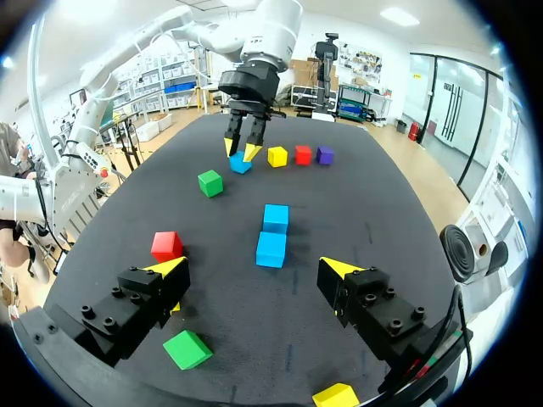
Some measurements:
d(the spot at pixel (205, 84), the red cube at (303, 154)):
445.9 centimetres
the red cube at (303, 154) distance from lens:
35.6 centimetres
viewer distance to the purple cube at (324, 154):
35.9 centimetres
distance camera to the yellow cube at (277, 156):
35.0 centimetres
